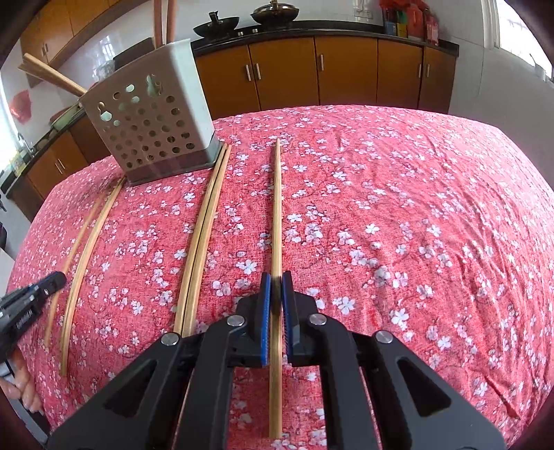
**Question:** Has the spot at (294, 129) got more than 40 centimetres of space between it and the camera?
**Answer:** no

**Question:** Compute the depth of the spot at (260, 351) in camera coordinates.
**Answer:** The estimated depth of the spot at (260, 351) from the camera is 6.2 centimetres.

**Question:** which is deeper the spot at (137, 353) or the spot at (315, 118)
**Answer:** Comparing the spot at (137, 353) with the spot at (315, 118), the object at greater depth is the spot at (315, 118).

